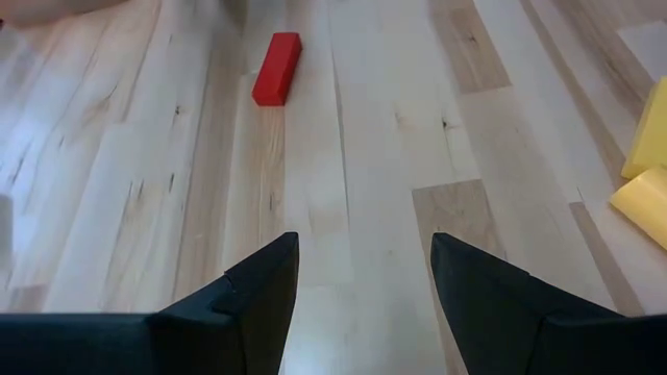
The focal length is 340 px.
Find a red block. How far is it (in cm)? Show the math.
Pixel: (277, 68)
Opposite edges: (262, 64), (293, 74)
Size in the image = √((293 − 262)² + (74 − 64)²) = 33 px
Real size ≈ 2.7 cm
Depth = focal length × real size ÷ size in the image = 340 × 2.7 ÷ 33 = 27.8 cm
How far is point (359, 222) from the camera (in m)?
0.220
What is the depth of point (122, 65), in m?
0.356
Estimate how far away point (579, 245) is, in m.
0.188
